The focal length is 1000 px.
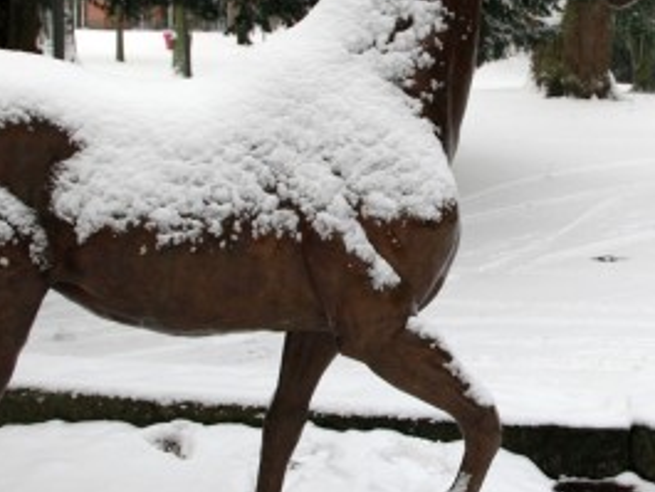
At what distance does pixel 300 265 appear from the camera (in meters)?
2.83

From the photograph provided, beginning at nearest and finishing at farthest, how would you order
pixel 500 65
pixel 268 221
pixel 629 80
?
pixel 268 221, pixel 629 80, pixel 500 65

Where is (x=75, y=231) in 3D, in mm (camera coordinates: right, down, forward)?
(-672, -43, 2836)

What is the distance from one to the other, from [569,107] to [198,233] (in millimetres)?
16519

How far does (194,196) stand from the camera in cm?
281

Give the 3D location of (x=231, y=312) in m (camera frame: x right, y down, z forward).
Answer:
(-0.26, 0.19, 2.89)

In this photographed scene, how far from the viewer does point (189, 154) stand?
2866mm

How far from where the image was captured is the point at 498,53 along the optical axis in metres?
12.1

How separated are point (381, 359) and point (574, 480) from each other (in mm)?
1786

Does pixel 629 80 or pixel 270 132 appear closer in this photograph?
pixel 270 132

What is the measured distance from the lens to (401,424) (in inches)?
171

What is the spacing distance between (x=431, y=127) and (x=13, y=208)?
1.18 meters

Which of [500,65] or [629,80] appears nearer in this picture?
[629,80]

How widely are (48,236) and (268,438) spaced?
1003 mm

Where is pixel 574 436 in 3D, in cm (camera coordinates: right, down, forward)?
(105, 81, 420)

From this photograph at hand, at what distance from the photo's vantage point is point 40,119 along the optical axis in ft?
9.36

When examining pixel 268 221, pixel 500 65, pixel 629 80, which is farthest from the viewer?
pixel 500 65

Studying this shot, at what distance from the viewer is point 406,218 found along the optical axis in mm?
2802

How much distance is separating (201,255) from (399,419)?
181 centimetres

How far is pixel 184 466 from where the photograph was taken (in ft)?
13.5

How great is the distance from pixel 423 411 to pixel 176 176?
1925mm

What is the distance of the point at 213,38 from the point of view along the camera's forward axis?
46619 millimetres
